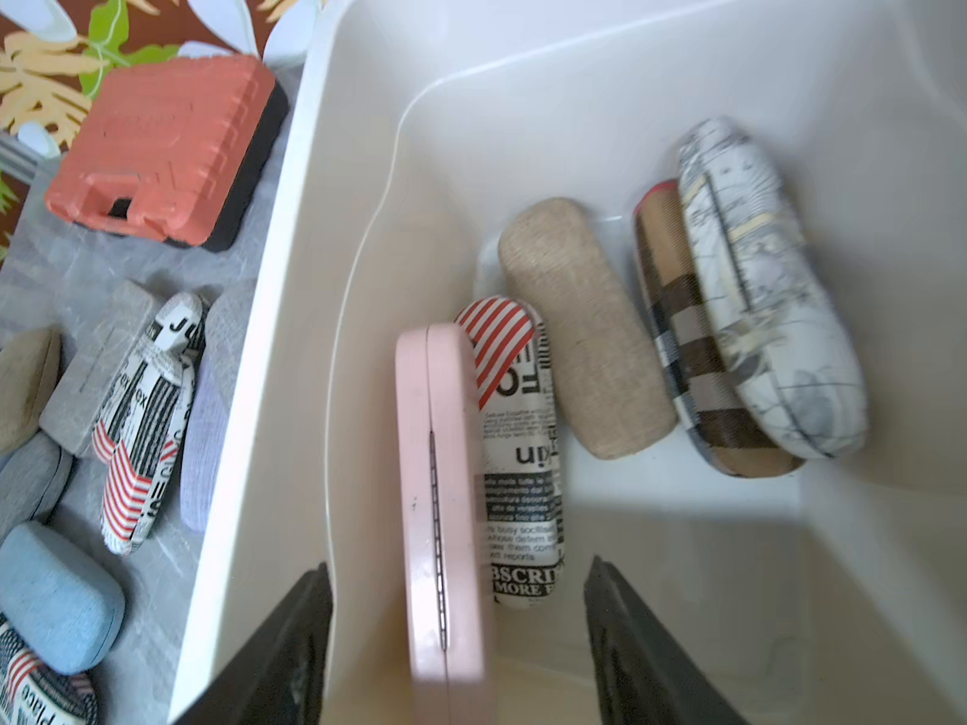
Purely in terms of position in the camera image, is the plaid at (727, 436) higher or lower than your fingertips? The plaid at (727, 436) is higher in the camera image.
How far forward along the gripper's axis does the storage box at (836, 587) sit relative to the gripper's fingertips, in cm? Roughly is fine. 6 cm along the approach axis.
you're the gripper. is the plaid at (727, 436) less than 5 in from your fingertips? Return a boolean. false
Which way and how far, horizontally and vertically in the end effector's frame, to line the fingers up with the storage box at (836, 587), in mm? Shift 172 mm right and 76 mm down.
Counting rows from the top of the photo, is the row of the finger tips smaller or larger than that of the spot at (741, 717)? The row number is smaller for the finger tips.
